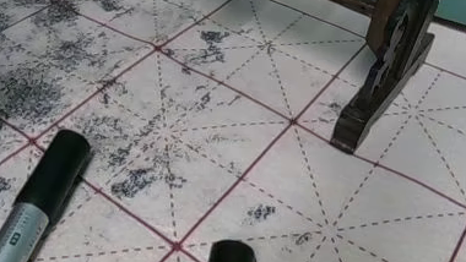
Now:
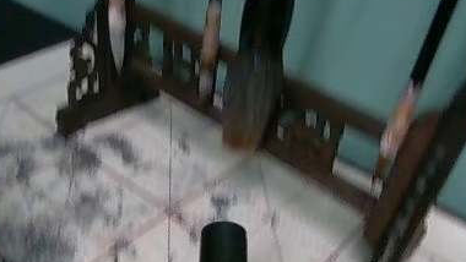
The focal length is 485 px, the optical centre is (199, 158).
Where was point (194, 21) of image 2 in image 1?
out of view
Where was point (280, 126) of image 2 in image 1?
out of view
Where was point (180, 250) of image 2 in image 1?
[173, 81]
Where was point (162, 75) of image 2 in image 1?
out of view
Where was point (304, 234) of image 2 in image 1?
[303, 58]
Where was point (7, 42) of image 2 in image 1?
out of view
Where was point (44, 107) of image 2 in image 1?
out of view
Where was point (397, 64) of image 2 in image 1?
out of view
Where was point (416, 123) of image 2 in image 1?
out of view
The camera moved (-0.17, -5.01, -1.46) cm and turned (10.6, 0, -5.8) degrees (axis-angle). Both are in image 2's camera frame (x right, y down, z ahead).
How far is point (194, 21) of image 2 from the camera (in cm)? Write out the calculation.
In image 1: out of view, so can't triangulate
Depth by eye ≈ 44.4 cm
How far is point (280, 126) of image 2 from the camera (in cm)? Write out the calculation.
In image 1: out of view, so can't triangulate
Depth by eye ≈ 29.2 cm
